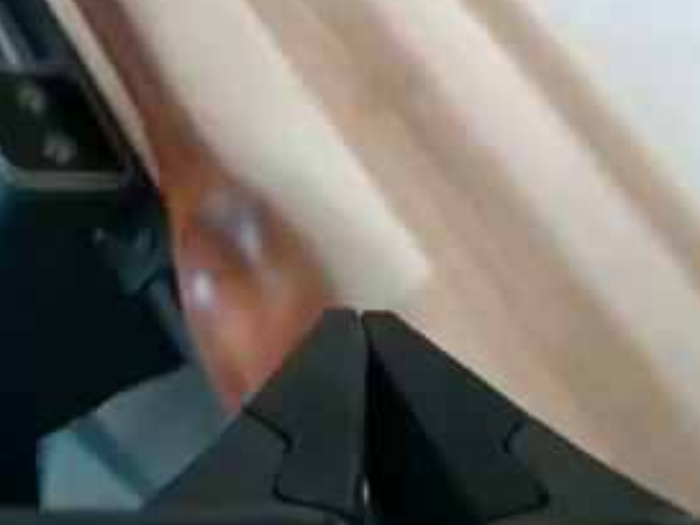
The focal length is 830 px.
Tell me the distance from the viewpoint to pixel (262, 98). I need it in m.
The camera is 0.220 meters from pixel (262, 98).

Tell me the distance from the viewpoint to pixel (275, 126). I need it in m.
The camera is 0.219 meters from pixel (275, 126).

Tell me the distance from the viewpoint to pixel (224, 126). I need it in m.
The camera is 0.227 meters from pixel (224, 126).

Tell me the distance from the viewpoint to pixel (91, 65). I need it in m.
The camera is 0.249 meters from pixel (91, 65).

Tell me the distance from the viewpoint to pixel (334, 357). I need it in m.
The camera is 0.088 meters from pixel (334, 357).

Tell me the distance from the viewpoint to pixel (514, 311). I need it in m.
The camera is 0.193 meters from pixel (514, 311).

